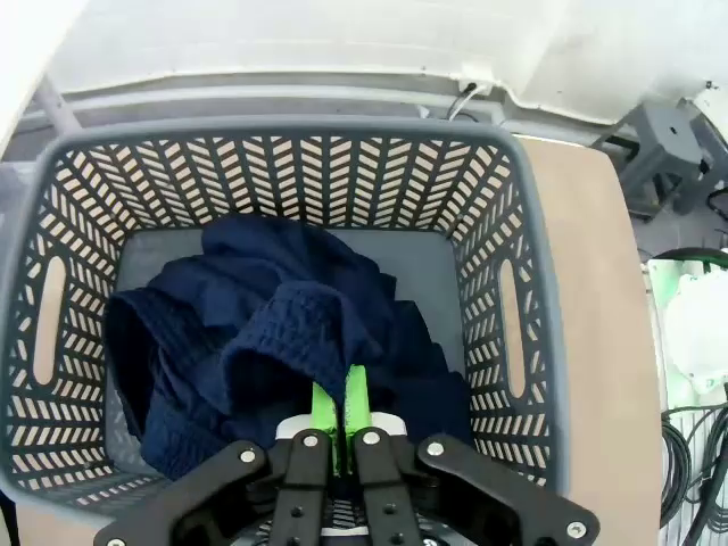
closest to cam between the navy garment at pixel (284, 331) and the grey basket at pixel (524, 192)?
The navy garment.
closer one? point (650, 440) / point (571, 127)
Point (650, 440).
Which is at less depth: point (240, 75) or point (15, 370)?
Point (15, 370).
